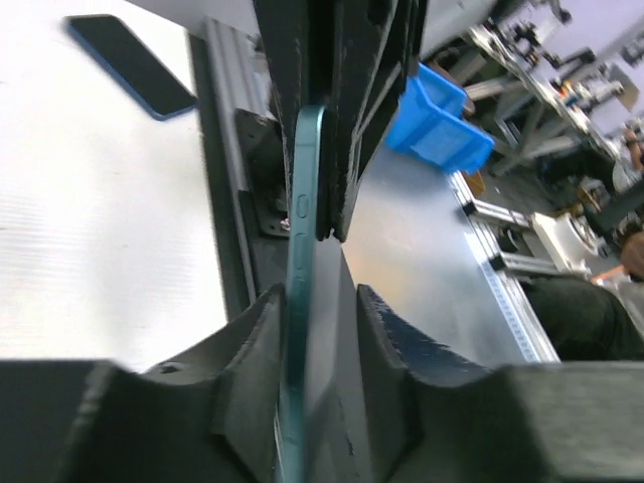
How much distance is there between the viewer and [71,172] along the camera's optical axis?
34.2 centimetres

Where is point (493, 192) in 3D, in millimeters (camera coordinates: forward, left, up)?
(3669, -1578, 514)

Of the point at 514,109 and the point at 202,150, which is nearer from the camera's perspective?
the point at 202,150

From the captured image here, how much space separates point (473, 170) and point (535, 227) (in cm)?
23.0

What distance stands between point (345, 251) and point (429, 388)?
0.468 metres

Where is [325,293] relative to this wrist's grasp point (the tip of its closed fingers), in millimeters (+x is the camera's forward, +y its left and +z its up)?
(9, -2, -1)

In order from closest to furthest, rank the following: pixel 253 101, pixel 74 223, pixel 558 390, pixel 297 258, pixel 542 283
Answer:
1. pixel 558 390
2. pixel 297 258
3. pixel 74 223
4. pixel 253 101
5. pixel 542 283

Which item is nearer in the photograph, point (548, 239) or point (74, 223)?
point (74, 223)

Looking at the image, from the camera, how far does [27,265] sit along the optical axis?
283 mm

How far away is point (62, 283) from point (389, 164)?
55.8 centimetres

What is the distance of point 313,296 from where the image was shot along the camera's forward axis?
14.0 centimetres

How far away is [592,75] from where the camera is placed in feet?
11.128

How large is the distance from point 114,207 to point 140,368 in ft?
0.481

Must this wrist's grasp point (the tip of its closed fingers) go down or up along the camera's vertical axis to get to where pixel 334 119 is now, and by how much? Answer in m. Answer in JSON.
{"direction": "up", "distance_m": 0.065}

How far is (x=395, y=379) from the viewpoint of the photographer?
2.62 inches

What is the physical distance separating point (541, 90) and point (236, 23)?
3.042 metres

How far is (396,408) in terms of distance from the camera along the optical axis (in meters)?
0.060

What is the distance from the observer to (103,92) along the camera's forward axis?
411 millimetres

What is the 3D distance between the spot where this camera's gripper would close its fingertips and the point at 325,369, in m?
0.044

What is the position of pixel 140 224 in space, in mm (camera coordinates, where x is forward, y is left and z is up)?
(356, 167, 21)

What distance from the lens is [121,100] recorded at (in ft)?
1.377

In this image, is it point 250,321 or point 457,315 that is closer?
point 250,321

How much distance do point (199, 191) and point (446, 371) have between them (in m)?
0.391

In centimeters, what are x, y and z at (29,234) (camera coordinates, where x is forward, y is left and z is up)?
(29.4, 22.2, 1.0)

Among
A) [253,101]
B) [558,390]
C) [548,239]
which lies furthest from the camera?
[548,239]

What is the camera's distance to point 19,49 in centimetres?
37.5

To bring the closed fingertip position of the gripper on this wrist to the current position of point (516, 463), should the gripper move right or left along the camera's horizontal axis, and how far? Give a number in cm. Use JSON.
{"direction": "right", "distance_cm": 1.7}
